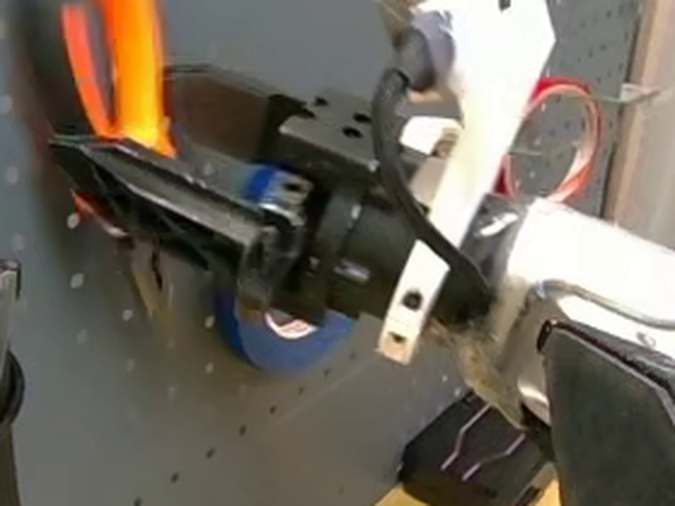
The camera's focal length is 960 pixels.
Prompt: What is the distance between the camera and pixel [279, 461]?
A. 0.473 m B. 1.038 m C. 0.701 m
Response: A

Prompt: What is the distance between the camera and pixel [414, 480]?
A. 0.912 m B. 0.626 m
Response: B

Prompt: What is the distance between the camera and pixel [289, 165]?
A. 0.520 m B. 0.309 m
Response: B

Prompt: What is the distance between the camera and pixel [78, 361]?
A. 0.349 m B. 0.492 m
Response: A

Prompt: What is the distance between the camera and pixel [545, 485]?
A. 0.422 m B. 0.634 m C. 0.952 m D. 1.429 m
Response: B

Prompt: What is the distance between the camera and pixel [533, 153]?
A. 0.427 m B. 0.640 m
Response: B

